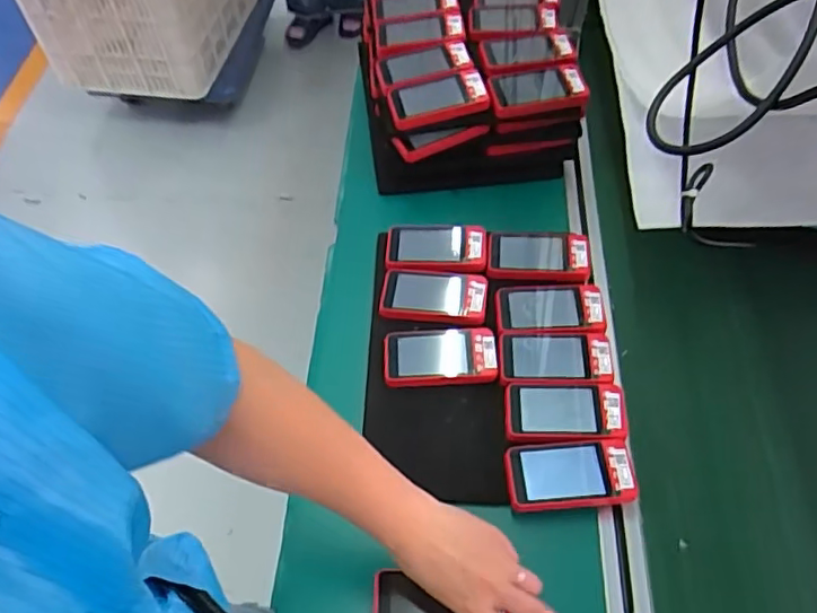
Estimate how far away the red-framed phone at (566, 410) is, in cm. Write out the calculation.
Edge pixels: (504, 414), (626, 411)
Physical size across the line of sight ≈ 12.5 cm
Apparent size = √((626 - 504)² + (414 - 411)²) = 122 px
Focal length ≈ 650 px
Distance = focal length × physical size / apparent size = 650 × 12.5 / 122 = 66.6 cm
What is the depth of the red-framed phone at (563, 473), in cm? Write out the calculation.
Edge pixels: (506, 479), (634, 471)
Physical size across the line of sight ≈ 12.6 cm
Apparent size = √((634 - 506)² + (479 - 471)²) = 128 px
Distance = focal length × physical size / apparent size = 650 × 12.6 / 128 = 64.0 cm
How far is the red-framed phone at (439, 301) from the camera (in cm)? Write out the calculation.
Edge pixels: (380, 294), (487, 301)
Physical size across the line of sight ≈ 12.4 cm
Apparent size = √((487 - 380)² + (301 - 294)²) = 107 px
Distance = focal length × physical size / apparent size = 650 × 12.4 / 107 = 75.3 cm
